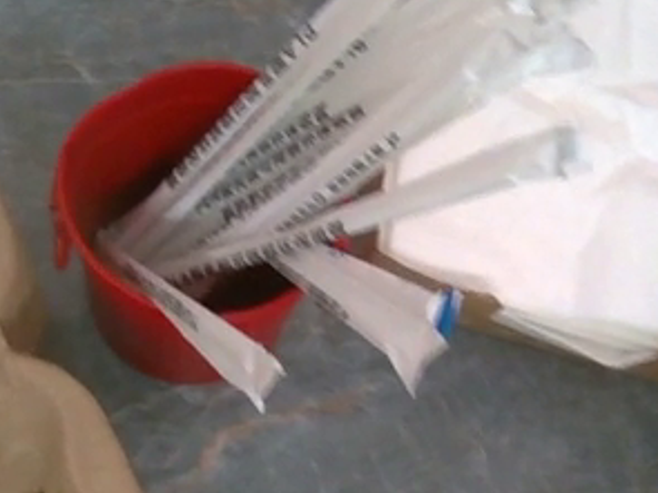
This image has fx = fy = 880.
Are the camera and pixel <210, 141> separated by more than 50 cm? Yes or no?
No
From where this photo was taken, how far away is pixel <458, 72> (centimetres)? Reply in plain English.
It's 25.5 cm away.
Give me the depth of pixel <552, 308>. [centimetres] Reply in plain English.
I'd estimate 39.3 cm.
